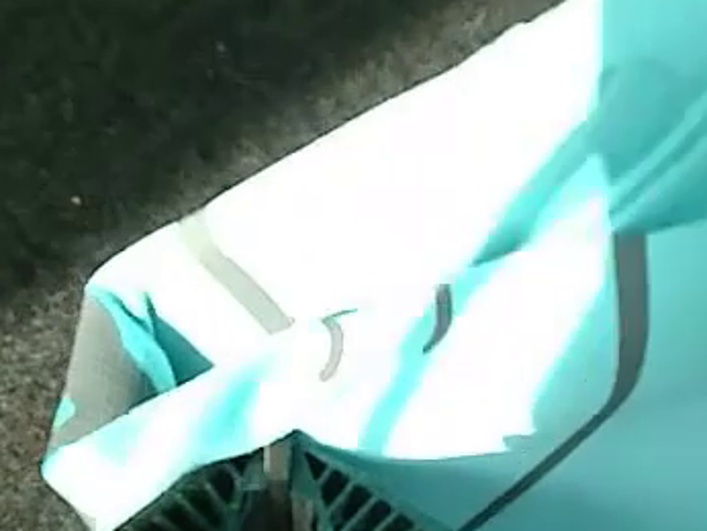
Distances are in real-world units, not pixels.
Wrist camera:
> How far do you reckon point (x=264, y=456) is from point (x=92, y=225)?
1.6 inches
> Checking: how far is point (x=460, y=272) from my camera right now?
5.3 inches
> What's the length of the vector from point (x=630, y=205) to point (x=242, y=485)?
2.6 inches
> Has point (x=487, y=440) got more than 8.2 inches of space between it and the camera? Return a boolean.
false
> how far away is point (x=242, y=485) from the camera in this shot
4.8 inches
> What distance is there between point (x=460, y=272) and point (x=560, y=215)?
0.7 inches
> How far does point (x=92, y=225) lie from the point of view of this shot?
5.1 inches
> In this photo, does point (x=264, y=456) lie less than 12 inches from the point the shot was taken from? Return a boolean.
true
